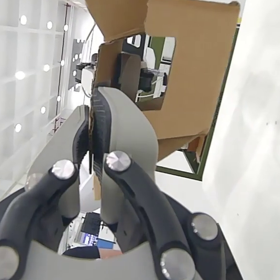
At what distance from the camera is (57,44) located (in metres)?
6.380

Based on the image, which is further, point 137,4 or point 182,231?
point 137,4

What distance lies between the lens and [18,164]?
5945 millimetres

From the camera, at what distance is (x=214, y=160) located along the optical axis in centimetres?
59.3

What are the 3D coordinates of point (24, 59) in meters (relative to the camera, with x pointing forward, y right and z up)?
(5.283, -2.924, 2.021)

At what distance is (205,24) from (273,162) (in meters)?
0.310

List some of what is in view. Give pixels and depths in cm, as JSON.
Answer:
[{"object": "carton", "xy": [185, 61], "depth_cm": 13.2}]

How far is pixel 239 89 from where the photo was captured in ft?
1.628

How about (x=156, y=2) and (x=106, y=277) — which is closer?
(x=106, y=277)

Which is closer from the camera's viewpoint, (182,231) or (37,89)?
(182,231)

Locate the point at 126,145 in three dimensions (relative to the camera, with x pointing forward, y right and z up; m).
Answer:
(0.098, -0.006, -0.002)

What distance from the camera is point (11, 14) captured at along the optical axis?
15.010ft

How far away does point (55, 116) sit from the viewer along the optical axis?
703.7 centimetres

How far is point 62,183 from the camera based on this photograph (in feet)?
0.256

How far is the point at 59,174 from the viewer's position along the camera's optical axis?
0.079m

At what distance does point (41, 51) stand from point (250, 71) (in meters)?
6.506

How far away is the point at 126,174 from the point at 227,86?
0.527 meters

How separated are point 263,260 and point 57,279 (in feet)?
1.307
